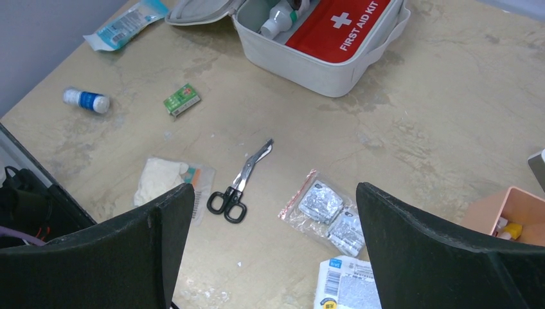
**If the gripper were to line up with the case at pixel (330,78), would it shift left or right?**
right

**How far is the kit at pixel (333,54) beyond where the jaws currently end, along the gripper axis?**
0.341 metres

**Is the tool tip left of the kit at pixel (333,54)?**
yes

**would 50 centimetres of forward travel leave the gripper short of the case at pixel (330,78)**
no

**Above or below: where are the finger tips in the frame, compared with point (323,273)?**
above

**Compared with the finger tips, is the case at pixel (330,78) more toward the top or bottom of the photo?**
top

